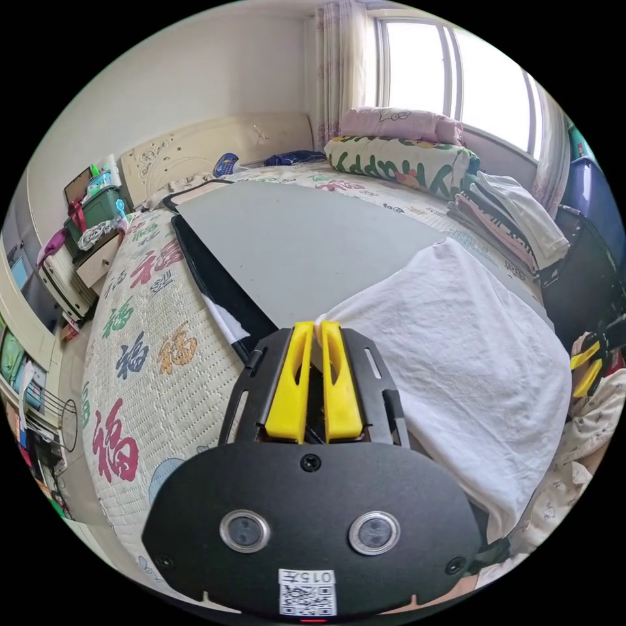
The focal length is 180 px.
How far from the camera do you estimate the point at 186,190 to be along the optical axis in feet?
4.222

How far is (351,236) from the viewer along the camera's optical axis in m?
0.459

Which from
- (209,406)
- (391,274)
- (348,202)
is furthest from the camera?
(348,202)

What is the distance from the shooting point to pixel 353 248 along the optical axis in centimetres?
41.7

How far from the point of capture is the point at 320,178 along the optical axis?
109.6 cm

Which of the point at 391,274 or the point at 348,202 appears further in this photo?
the point at 348,202

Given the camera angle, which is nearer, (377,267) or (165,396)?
(165,396)

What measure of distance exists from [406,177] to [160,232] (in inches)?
65.38

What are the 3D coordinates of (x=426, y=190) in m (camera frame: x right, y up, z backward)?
(0.800, 0.930, -0.977)

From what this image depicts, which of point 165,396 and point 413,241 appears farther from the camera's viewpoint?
point 413,241

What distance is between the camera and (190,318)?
12.32 inches

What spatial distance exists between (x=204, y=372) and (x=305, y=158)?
2830 millimetres

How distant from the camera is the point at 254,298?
32.5cm

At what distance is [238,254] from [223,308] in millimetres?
183

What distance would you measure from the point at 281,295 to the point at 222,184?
5.654 ft

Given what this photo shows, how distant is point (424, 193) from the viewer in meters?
0.967

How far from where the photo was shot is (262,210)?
2.091 feet

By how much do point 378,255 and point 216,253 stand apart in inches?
16.56

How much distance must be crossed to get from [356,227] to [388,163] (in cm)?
115.5

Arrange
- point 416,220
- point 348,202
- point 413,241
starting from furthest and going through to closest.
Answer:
point 348,202, point 416,220, point 413,241

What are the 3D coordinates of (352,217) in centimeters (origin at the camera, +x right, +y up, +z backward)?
(12.3, 34.0, -55.1)

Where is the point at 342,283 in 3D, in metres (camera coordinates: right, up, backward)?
(0.050, 0.068, -0.340)

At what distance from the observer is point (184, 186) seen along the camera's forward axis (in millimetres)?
1333
